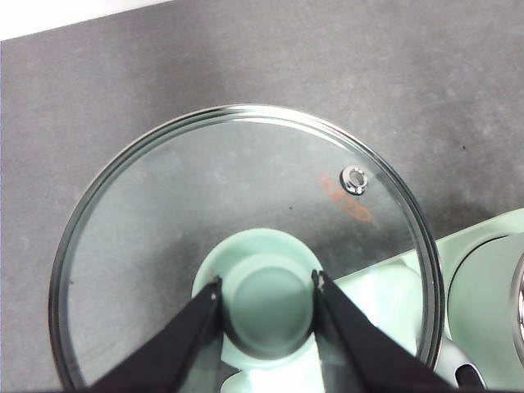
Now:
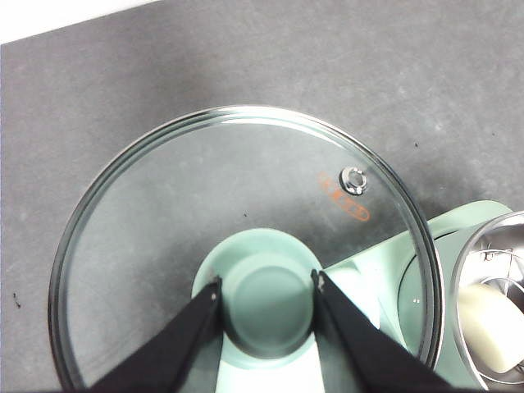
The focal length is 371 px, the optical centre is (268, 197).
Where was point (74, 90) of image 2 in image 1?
[129, 75]
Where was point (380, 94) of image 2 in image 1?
[430, 95]
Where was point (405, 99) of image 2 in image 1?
[454, 101]
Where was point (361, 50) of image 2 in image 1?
[411, 49]
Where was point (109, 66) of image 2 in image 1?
[163, 54]
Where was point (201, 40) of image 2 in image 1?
[253, 32]
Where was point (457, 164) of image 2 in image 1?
[503, 169]
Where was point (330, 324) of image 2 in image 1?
on the gripper
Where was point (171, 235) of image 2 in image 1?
[219, 223]
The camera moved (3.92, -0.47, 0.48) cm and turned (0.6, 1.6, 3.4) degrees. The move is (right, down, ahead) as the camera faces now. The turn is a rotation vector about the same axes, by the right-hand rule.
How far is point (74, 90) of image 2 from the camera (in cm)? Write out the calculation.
In image 1: (129, 75)
Lens distortion: small
Without the rotation = (129, 75) rotated by (-0.6, -1.6, -3.4) degrees = (111, 87)
Parallax in x = 111 − 74 = 37 px
Pixels from centre = 111 − 268 = -157 px
Depth = (focal length × move right − pixels from centre × move ahead) ÷ parallax = (371 × 3.92 − (-157) × 0.48) ÷ 37 = (1454.32 − (-75.36)) ÷ 37 = 1529.68 ÷ 37 = 41.3 cm
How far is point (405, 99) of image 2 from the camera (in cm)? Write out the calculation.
In image 1: (454, 101)
Lens distortion: small
Without the rotation = (454, 101) rotated by (-0.6, -1.6, -3.4) degrees = (435, 96)
Parallax in x = 435 − 405 = 30 px
Pixels from centre = 435 − 268 = 167 px
Depth = (focal length × move right − pixels from centre × move ahead) ÷ parallax = (371 × 3.92 − 167 × 0.48) ÷ 30 = (1454.32 − 80.16) ÷ 30 = 1374.16 ÷ 30 = 45.8 cm
